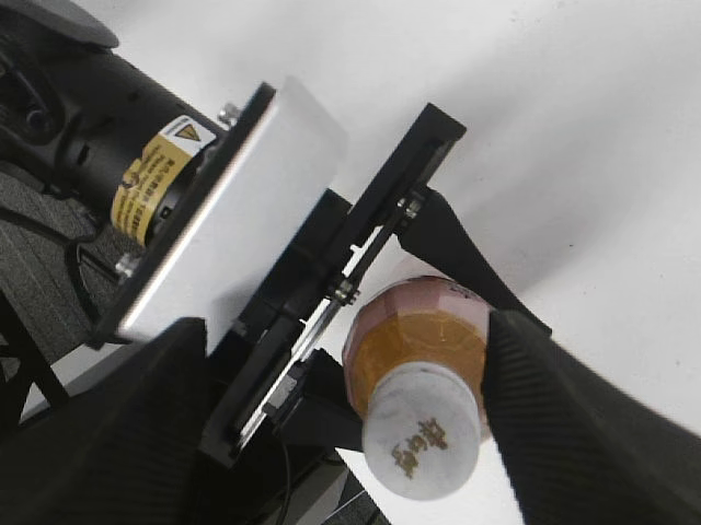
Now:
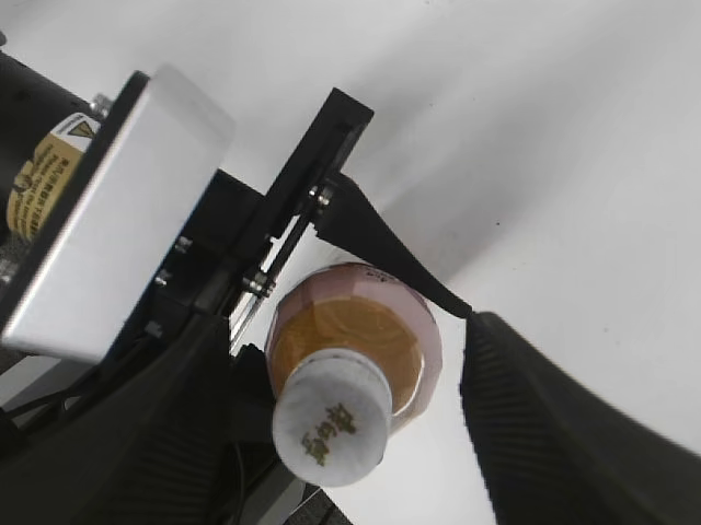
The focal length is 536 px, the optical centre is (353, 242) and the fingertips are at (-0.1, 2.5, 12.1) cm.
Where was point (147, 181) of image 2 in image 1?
[267, 188]
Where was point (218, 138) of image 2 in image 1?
[335, 150]
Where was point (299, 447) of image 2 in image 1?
[388, 458]
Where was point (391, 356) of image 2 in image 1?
[475, 373]
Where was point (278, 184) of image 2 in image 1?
[367, 194]
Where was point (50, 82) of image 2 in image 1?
[159, 85]
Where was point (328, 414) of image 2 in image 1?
[420, 428]
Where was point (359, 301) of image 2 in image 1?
[445, 316]
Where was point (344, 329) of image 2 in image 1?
[429, 343]
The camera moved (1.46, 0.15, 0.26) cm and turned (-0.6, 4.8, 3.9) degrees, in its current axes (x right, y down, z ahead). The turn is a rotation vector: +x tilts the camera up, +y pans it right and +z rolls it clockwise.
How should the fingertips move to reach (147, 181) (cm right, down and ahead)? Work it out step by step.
Same point in image 1: (267, 188)
Lens distortion: small
Corrected for the turn = (267, 188) rotated by (0.6, -4.8, -3.9) degrees = (216, 189)
Shift in x = 216 - 147 = 69 px
Pixels from centre = 216 - 353 = -137 px
Depth = (focal length * move right - pixels from centre * move ahead) / shift = (536 * 1.46 - (-137) * 0.26) / 69 = (782.56 - (-35.62)) / 69 = 818.18 / 69 = 11.9 cm
Right of the camera = (x - centre x) * depth / focal length = (147 - 353) * 11.9 / 536 = -4.6 cm
Down from the camera = (y - centre y) * depth / focal length = (181 - 242) * 11.9 / 536 = -1.4 cm
From the fingertips = (right, down, depth) - fingertips = (-4.6, -1.4, 11.9) - (-0.1, 2.5, 12.1) = (-4.5, -3.9, -0.2) cm
Between the fingers? no
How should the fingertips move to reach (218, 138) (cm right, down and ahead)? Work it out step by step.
Same point in image 1: (335, 150)
Lens distortion: small
Corrected for the turn = (335, 150) rotated by (0.6, -4.8, -3.9) degrees = (283, 147)
Shift in x = 283 - 218 = 65 px
Pixels from centre = 283 - 353 = -70 px
Depth = (focal length * move right - pixels from centre * move ahead) / shift = (536 * 1.46 - (-70) * 0.26) / 65 = (782.56 - (-18.2)) / 65 = 800.76 / 65 = 12.3 cm
Right of the camera = (x - centre x) * depth / focal length = (218 - 353) * 12.3 / 536 = -3.1 cm
Down from the camera = (y - centre y) * depth / focal length = (138 - 242) * 12.3 / 536 = -2.4 cm
From the fingertips = (right, down, depth) - fingertips = (-3.1, -2.4, 12.3) - (-0.1, 2.5, 12.1) = (-3.0, -4.9, 0.2) cm
Between the fingers? no
